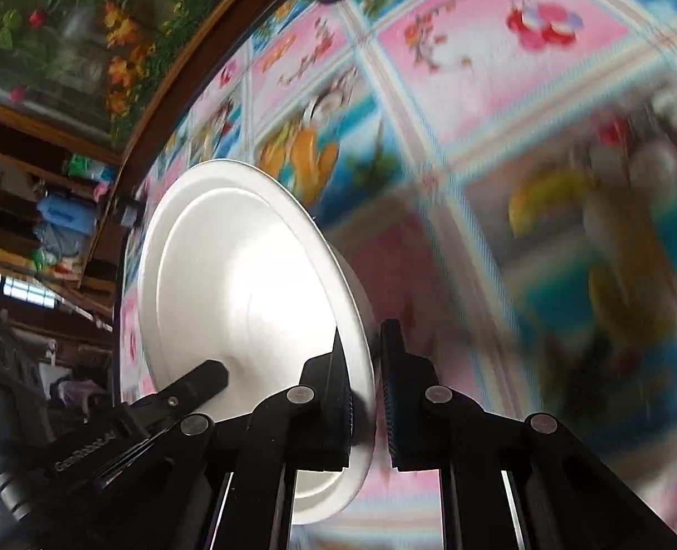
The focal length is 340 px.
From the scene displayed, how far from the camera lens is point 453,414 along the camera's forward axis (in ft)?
0.232

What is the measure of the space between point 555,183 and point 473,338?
70 millimetres

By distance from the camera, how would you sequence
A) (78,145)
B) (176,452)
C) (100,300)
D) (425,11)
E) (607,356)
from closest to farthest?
1. (176,452)
2. (607,356)
3. (425,11)
4. (78,145)
5. (100,300)

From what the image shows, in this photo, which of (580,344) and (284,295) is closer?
(580,344)

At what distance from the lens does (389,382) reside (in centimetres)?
8.6

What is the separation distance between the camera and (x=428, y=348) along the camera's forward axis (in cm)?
13.8

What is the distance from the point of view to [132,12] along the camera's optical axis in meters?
0.731

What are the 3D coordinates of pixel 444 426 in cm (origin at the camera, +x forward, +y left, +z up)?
(7.0, -2.3, -3.5)

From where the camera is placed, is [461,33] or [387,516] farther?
[461,33]

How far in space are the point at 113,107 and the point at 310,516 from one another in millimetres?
1518

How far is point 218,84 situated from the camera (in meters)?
0.414

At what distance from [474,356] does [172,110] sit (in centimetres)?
135.8

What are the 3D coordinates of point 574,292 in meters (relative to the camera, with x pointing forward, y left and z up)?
(0.101, -0.083, -0.008)

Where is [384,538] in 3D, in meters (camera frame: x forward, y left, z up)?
(0.129, -0.019, -0.129)

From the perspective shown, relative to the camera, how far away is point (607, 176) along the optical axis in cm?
9.6

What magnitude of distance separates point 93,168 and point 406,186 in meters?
1.577

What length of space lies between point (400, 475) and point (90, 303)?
2484 mm

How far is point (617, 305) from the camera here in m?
0.089

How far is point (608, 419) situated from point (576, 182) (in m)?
0.090

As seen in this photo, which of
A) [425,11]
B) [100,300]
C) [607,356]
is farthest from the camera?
[100,300]

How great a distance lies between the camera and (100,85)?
0.942 metres

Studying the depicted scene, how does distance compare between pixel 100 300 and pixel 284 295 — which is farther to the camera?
pixel 100 300

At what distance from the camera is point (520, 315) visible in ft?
0.374
